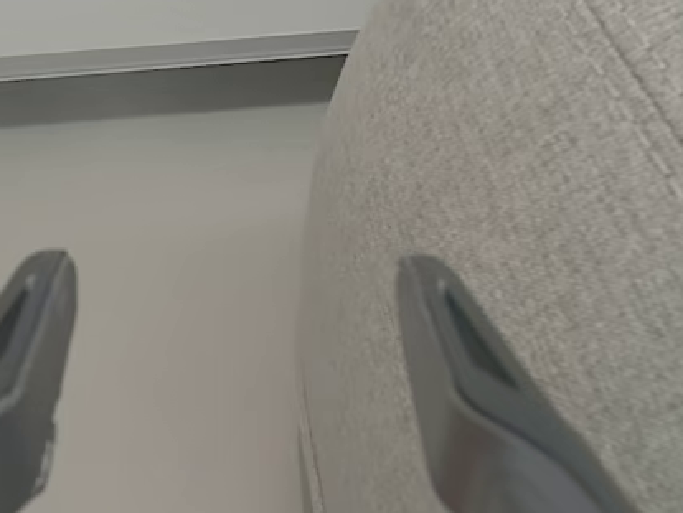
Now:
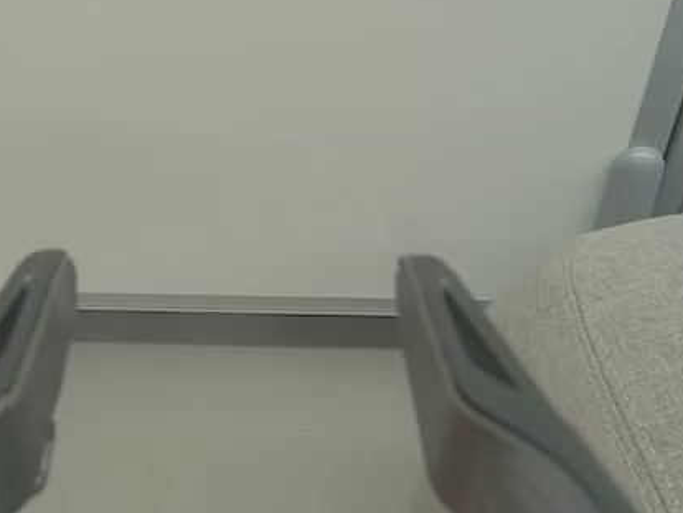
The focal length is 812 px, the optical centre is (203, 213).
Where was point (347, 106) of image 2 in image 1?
out of view
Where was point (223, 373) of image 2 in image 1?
[68, 153]
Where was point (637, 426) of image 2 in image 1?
out of view
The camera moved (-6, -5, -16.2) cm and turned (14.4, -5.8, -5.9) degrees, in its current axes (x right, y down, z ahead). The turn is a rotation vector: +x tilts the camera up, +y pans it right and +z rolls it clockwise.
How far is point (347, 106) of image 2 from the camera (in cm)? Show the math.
Match in image 1: out of view, so can't triangulate
Depth by eye ~ 62.4 cm
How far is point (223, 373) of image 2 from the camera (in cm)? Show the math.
Match in image 1: (68, 153)
Lens distortion: small
With the camera's turn undone = (68, 153) rotated by (-14.4, 5.8, 5.9) degrees = (147, 349)
Disparity in x = 147 - 223 = -76 px
Pixels from centre = 147 - 203 = -56 px
Depth = (focal length * move right - pixels from centre * move ahead) / disparity = (812 * (-6) - (-56) * (-16.2)) / (-76) = (-4872 - 907.2) / (-76) = -5779.2 / (-76) = 76.0 cm
